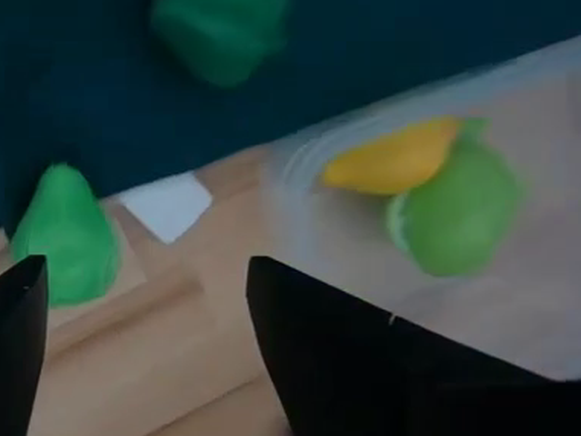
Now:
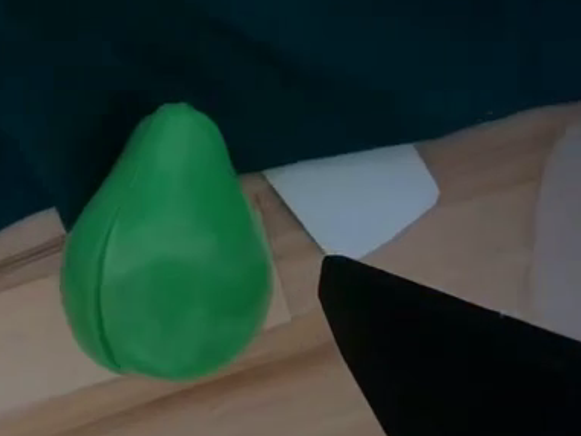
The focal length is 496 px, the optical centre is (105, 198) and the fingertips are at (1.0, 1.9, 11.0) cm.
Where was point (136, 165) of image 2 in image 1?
[43, 198]
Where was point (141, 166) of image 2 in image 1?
[45, 199]
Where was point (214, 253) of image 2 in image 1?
[85, 238]
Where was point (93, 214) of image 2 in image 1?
[23, 228]
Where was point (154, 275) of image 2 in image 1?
[59, 256]
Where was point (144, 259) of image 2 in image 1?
[53, 249]
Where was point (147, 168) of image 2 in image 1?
[48, 199]
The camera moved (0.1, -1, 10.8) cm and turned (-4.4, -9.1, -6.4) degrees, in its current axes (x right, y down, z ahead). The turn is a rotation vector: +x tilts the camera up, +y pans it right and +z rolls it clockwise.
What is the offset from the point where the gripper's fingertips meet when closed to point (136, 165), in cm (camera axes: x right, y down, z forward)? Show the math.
Match in image 1: (43, 198)
Lens distortion: small, but the point shifts too little to triangulate reliably
Depth by eye ≈ 10.8 cm
Right of the camera = (x - centre x) · depth / focal length = (136 - 105) · 10.8 / 496 = 0.7 cm
Down from the camera = (y - centre y) · depth / focal length = (165 - 198) · 10.8 / 496 = -0.7 cm
Offset = (right, down, depth) - fingertips = (0.7, -0.7, 10.8) - (1.0, 1.9, 11.0) = (-0.3, -2.6, -0.2) cm
Would closing now pinch that exact spot? no
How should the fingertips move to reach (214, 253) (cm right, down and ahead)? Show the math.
Match in image 1: (85, 238)
Lens distortion: small
Without the rotation = (85, 238) rotated by (4.4, 9.1, 6.4) degrees = (162, 202)
Parallax in x = 162 - 214 = -52 px
Pixels from centre = 162 - 105 = 57 px
Depth = (focal length · move right - pixels from centre · move ahead) / parallax = (496 · 0.1 - 57 · 10.8) / (-52) = (49.6 - 615.6) / (-52) = -566 / (-52) = 10.9 cm
Right of the camera = (x - centre x) · depth / focal length = (214 - 105) · 10.9 / 496 = 2.4 cm
Down from the camera = (y - centre y) · depth / focal length = (253 - 198) · 10.9 / 496 = 1.2 cm
Offset = (right, down, depth) - fingertips = (2.4, 1.2, 10.9) - (1.0, 1.9, 11.0) = (1.4, -0.7, -0.1) cm
Would closing now pinch that exact spot? yes
